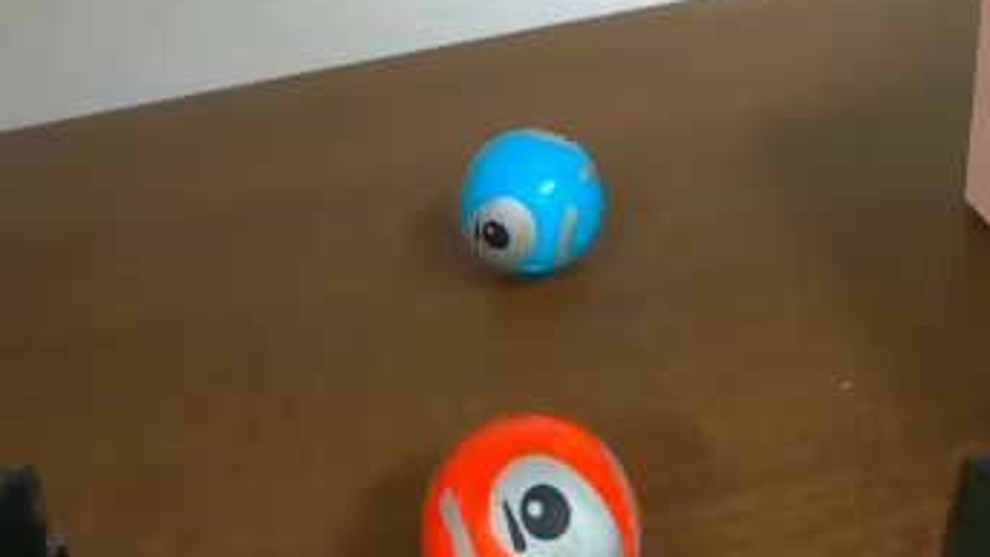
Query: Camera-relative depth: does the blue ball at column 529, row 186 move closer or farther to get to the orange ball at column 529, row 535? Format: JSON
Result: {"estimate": "closer"}
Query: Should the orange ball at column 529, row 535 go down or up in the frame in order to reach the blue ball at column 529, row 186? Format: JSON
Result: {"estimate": "up"}
